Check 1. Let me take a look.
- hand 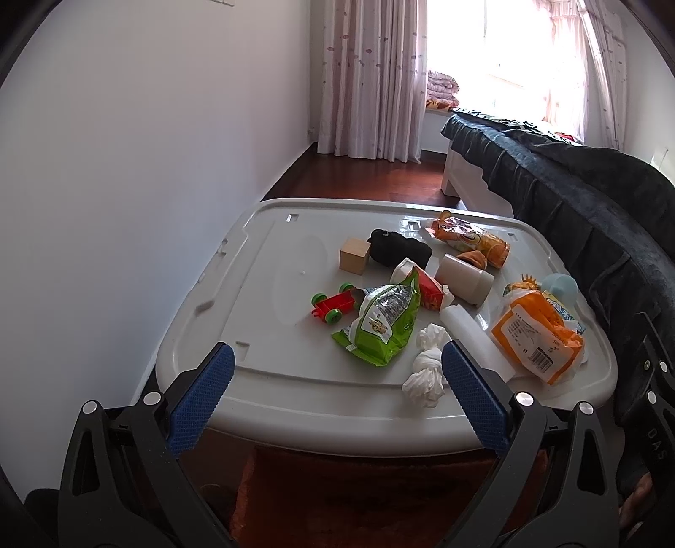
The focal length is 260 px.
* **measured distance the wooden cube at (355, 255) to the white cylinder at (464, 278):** 14.9cm
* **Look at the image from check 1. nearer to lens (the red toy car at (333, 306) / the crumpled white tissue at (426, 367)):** The crumpled white tissue
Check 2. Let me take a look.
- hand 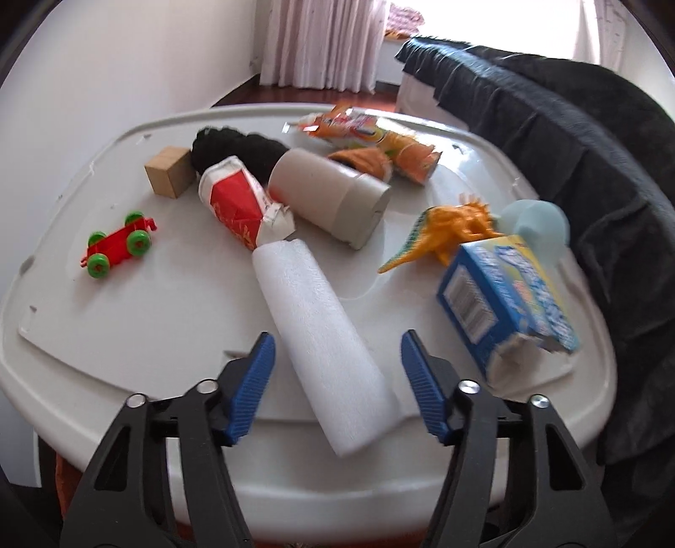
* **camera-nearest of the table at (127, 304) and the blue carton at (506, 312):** The blue carton
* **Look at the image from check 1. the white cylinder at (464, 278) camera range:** 31.0cm
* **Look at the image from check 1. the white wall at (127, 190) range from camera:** 38.3cm
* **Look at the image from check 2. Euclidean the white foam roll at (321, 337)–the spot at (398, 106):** 137.3cm
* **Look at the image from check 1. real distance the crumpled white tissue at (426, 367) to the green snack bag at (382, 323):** 6.2cm
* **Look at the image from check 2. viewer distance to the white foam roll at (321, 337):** 11.8cm
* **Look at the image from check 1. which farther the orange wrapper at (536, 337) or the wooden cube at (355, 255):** The wooden cube
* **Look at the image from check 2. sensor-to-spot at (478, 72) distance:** 37.8cm
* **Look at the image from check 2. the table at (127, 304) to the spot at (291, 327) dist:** 11.9cm
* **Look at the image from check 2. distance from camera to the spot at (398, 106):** 111.2cm
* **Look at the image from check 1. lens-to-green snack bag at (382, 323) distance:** 25.1cm
